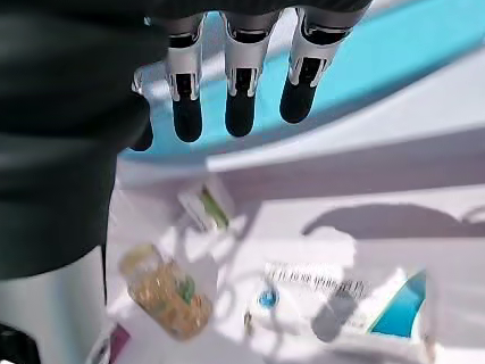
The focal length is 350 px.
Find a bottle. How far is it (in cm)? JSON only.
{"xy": [159, 284], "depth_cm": 29.7}
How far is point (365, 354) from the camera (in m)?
0.226
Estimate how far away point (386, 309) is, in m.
0.227
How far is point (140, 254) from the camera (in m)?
0.293
